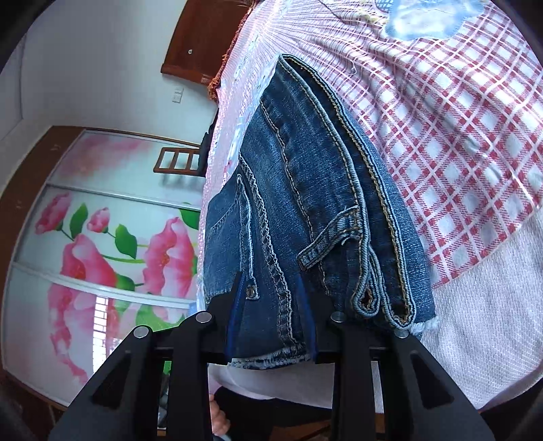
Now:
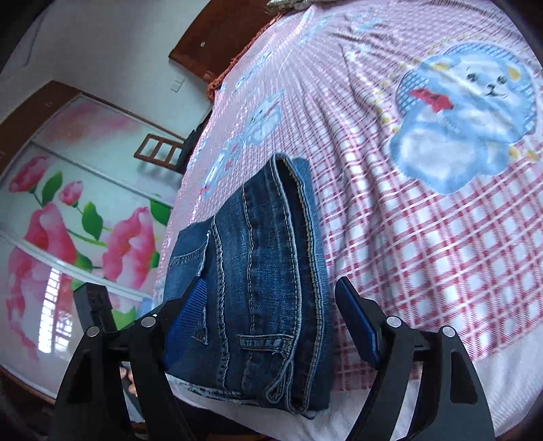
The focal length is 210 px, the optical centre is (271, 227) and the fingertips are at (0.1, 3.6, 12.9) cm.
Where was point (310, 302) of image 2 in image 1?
[360, 166]
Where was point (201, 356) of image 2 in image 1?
[257, 315]
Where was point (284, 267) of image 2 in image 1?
[320, 135]
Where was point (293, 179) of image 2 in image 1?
[306, 71]
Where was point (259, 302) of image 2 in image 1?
[307, 193]
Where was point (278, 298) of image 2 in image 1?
[325, 172]
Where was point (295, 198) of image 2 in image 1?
[312, 83]
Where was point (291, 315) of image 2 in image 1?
[345, 182]
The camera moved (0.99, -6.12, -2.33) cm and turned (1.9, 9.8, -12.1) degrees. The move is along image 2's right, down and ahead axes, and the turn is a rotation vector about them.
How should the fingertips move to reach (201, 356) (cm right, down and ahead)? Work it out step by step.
Same point in image 1: (257, 315)
Lens distortion: too large to triangulate
Depth by eye ≈ 17.5 cm
Right of the camera ≈ -7.1 cm
Down from the camera ≈ 13.2 cm
From the fingertips = (right, down, depth) - fingertips = (-7.1, 13.2, 17.5) - (0.1, 3.6, 12.9) = (-7.2, 9.6, 4.6) cm
If I closed now, would that point be between the fingertips? no
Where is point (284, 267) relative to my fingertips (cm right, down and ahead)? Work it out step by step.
Same point in image 1: (320, 135)
Lens distortion: small
Corrected for the turn = (320, 135) rotated by (-1.9, -9.8, 12.1) degrees = (300, 154)
Disparity in y = 154 - 267 = -113 px
Pixels from centre = 154 - 227 = -73 px
Depth = (focal length · move down - pixels from centre · move ahead) / disparity = (210 · (-6.12) - (-73) · (-2.33)) / (-113) = (-1285.2 - 170.09) / (-113) = -1455.29 / (-113) = 12.9 cm
Right of the camera = (x - centre x) · depth / focal length = (284 - 271) · 12.9 / 210 = 0.8 cm
Down from the camera = (y - centre y) · depth / focal length = (267 - 227) · 12.9 / 210 = 2.5 cm
From the fingertips = (right, down, depth) - fingertips = (0.8, 2.5, 12.9) - (0.1, 3.6, 12.9) = (0.7, -1.1, 0.0) cm
If I closed now, would that point be between the fingertips? maybe
